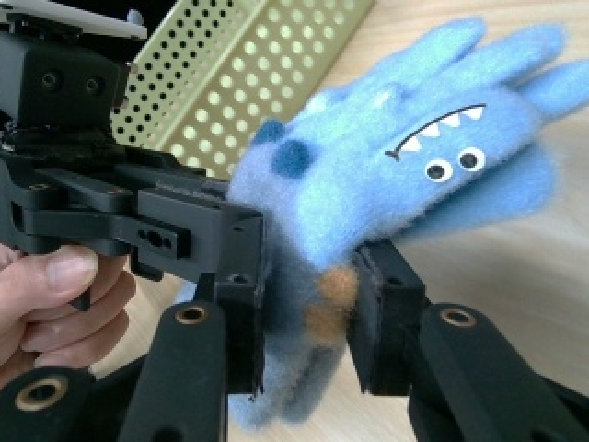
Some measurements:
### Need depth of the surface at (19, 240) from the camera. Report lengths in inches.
4.9

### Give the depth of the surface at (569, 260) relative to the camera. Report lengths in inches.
6.5

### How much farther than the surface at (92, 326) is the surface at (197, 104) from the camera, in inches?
3.7

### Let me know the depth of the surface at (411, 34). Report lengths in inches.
11.6

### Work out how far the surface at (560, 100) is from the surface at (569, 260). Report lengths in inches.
4.0

